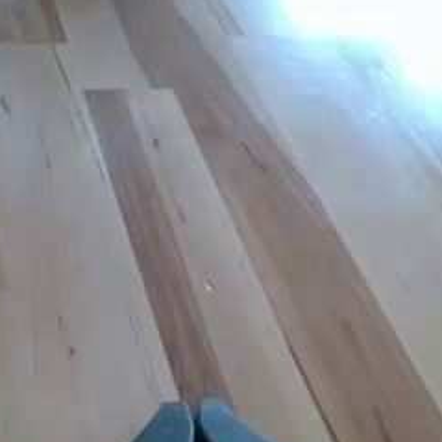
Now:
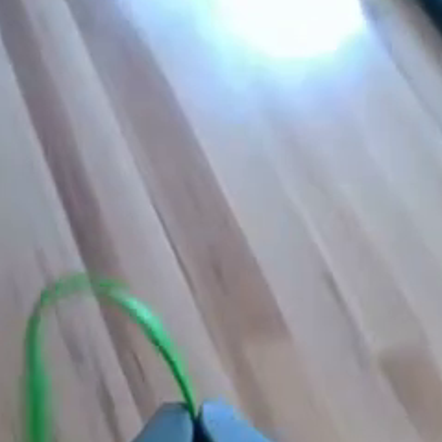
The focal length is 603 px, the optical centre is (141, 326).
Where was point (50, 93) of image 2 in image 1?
[161, 219]
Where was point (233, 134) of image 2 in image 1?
[401, 240]
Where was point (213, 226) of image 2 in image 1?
[377, 372]
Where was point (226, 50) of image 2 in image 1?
[386, 135]
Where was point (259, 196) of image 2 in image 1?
out of view
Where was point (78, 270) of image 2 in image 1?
out of view
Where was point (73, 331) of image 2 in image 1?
out of view
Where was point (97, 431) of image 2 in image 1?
out of view
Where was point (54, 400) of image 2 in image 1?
out of view
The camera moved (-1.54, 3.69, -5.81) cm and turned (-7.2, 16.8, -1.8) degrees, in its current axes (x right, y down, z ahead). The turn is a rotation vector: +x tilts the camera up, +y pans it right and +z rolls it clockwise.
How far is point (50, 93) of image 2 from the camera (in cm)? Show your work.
In image 1: (161, 219)
Lens distortion: small
Corrected for the turn = (161, 219) rotated by (7.2, -16.8, 1.8) degrees = (-17, 131)
Parallax in x = -17 - 50 = -67 px
Pixels from centre = -17 - 141 = -158 px
Depth = (focal length × move right - pixels from centre × move ahead) / parallax = (603 × (-1.54) - (-158) × (-5.81)) / (-67) = (-928.62 - 917.98) / (-67) = -1846.6 / (-67) = 27.6 cm
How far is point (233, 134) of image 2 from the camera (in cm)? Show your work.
In image 1: (401, 240)
Lens distortion: small
Corrected for the turn = (401, 240) rotated by (7.2, -16.8, 1.8) degrees = (217, 175)
Parallax in y = 175 - 134 = 41 px
Pixels from centre = 175 - 326 = -151 px
Depth = (focal length × move down - pixels from centre × move ahead) / parallax = (603 × 3.69 - (-151) × (-5.81)) / 41 = (2225.07 - 877.31) / 41 = 1347.76 / 41 = 32.9 cm
